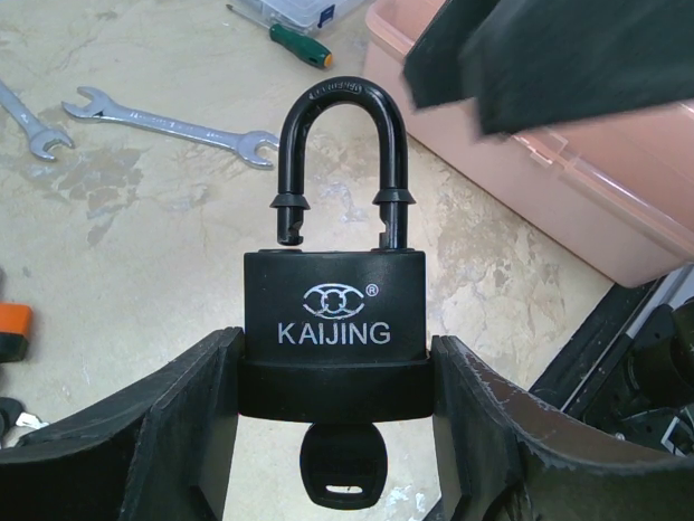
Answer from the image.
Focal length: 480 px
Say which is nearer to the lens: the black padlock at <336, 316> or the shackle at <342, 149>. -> I'd say the black padlock.
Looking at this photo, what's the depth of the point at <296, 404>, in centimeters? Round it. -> That's 13 cm.
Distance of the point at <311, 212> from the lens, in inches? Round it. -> It's about 20 in away.
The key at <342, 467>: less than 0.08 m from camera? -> no
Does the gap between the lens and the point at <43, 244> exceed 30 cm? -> yes
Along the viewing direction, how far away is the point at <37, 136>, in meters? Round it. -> It's about 0.47 m away.
